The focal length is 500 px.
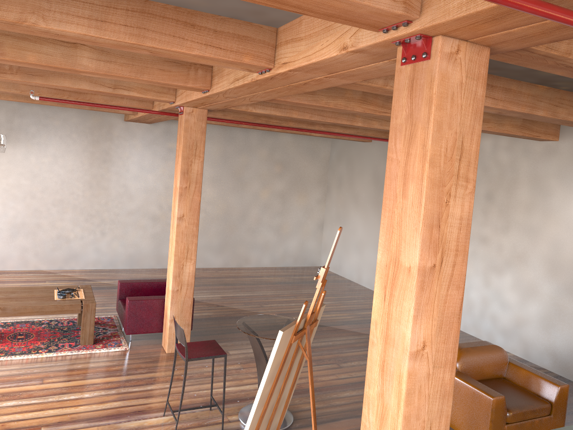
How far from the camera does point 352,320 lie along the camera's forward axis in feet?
27.0

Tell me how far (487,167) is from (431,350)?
6.34 metres

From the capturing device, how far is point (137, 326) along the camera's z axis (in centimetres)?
636

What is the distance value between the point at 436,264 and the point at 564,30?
1.05 meters

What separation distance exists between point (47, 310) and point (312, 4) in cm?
546

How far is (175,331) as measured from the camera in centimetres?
460

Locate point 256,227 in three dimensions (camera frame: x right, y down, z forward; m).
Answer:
(-0.72, 0.82, 11.66)

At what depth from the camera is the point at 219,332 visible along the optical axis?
23.3ft

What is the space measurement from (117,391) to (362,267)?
6.65m

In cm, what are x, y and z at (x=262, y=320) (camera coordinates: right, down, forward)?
(-24, 128, 494)

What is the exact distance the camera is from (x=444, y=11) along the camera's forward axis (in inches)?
74.8

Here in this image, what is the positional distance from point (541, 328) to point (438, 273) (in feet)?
18.8

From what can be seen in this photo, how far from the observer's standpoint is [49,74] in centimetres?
538

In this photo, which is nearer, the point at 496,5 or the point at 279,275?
the point at 496,5

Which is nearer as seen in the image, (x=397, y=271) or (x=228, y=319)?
(x=397, y=271)

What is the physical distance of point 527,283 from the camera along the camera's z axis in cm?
713

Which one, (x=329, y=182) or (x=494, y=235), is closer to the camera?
(x=494, y=235)

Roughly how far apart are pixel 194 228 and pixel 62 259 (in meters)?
5.06

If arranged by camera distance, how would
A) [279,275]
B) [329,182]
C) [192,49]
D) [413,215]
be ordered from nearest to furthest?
[413,215] → [192,49] → [279,275] → [329,182]

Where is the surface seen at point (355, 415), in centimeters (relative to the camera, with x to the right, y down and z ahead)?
(71, 228, 506)

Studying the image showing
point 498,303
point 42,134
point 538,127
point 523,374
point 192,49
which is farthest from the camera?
point 42,134

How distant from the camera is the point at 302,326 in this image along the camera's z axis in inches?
120

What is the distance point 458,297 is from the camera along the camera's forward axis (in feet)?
7.36
